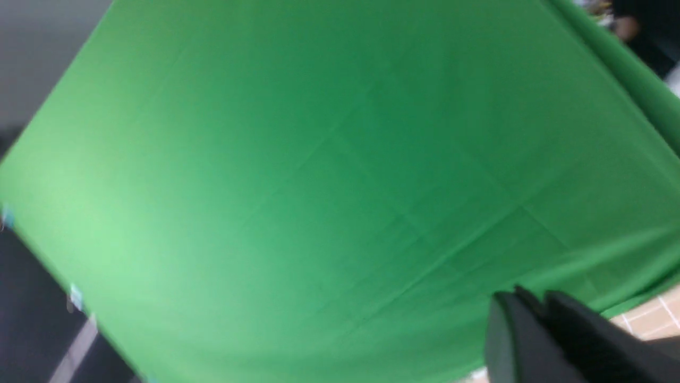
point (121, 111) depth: 805 mm
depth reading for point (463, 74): 632 mm
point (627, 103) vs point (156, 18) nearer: point (627, 103)
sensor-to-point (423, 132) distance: 664 mm
